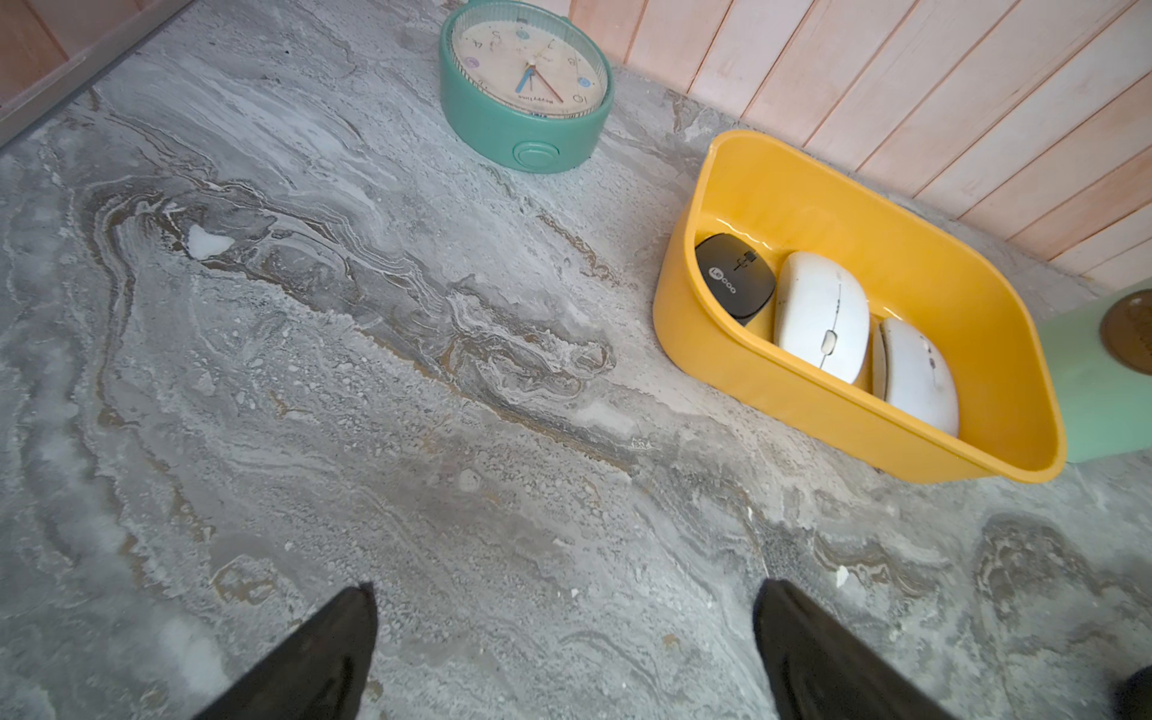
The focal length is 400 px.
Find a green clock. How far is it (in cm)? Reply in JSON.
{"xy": [525, 73], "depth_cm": 27.9}
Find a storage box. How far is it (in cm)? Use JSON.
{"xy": [770, 196], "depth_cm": 28.6}
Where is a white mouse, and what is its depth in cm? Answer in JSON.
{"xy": [822, 301], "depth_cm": 25.9}
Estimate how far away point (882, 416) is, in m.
0.194
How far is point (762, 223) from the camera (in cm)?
30.1
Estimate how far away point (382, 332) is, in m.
0.213
